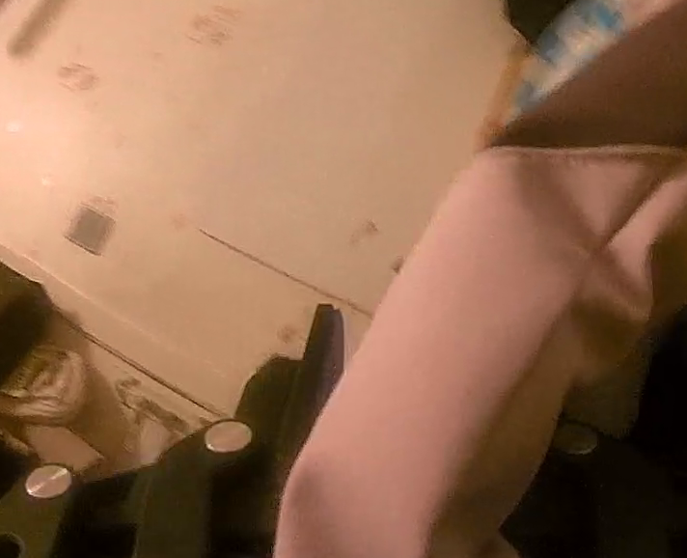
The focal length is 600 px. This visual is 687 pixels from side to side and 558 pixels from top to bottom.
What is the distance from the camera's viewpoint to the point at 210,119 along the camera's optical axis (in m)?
1.218

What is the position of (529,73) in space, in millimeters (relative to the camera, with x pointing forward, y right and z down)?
(1080, 367, -400)

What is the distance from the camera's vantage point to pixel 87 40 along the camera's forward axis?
4.142ft

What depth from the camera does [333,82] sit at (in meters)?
1.221

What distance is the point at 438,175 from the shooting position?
3.832 ft

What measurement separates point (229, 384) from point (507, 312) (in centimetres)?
108.9

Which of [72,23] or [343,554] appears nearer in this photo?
[343,554]

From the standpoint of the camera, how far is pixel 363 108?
1.204 meters

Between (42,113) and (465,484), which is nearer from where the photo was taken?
(465,484)

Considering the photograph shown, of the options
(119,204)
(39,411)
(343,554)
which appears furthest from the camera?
(119,204)

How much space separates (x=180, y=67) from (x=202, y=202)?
13.05 inches

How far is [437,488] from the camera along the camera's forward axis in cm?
7.2

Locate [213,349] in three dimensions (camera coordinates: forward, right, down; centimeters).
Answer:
(113.1, -25.2, 14.2)

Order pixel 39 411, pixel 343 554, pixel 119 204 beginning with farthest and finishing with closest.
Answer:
pixel 119 204 → pixel 39 411 → pixel 343 554

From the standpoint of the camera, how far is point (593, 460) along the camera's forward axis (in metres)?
0.080

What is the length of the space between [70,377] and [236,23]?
0.856 meters

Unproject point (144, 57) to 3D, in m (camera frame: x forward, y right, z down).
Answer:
(1.251, -0.474, -0.494)

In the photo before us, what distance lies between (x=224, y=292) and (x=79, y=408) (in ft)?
1.245

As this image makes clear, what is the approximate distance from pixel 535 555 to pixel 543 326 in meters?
0.034

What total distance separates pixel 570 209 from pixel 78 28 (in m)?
1.498

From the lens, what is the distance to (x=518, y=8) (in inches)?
44.73

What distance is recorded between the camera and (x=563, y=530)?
0.245 feet

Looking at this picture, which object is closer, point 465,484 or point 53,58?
point 465,484
